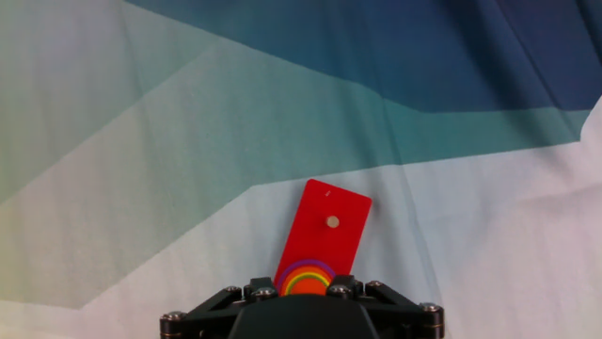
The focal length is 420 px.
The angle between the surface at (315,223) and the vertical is 87 deg.
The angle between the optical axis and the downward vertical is 7 deg.
